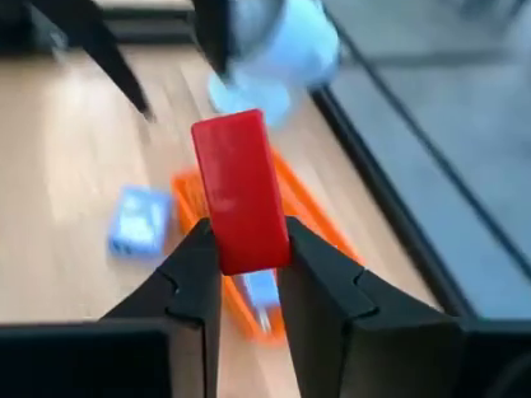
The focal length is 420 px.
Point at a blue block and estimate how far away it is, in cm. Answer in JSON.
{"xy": [136, 233], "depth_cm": 34.7}
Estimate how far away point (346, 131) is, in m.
0.502
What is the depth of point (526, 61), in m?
2.630
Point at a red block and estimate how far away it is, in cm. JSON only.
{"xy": [233, 151], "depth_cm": 9.2}
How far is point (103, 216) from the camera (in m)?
0.381
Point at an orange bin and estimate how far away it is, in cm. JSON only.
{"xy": [293, 188], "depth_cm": 38.5}
